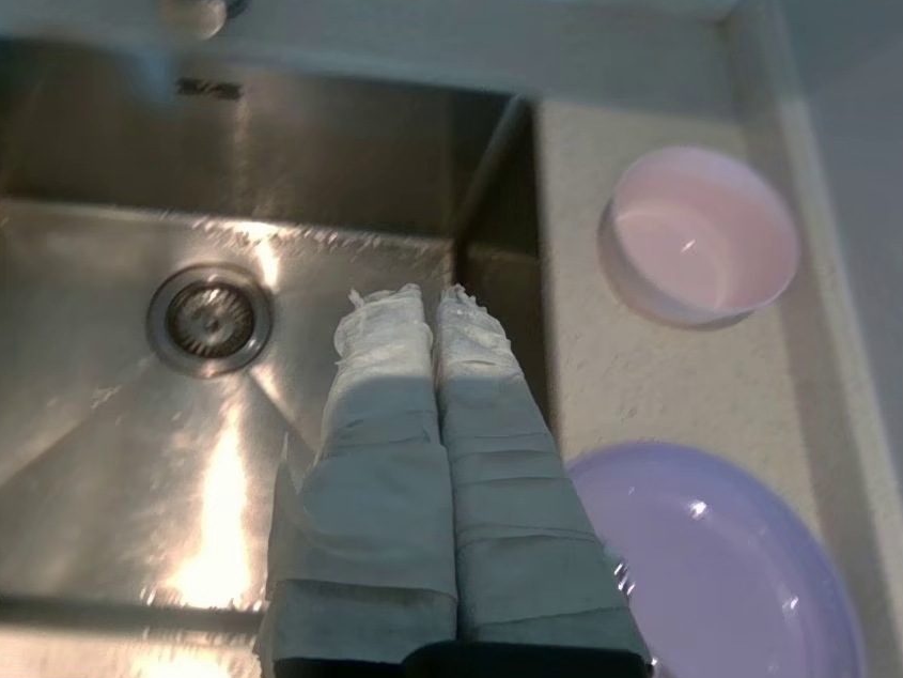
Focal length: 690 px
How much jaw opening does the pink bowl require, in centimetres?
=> About 12 cm, judging by the image.
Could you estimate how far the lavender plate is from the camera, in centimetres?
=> Somewhere near 38 cm.
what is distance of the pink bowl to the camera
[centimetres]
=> The depth is 47 cm.
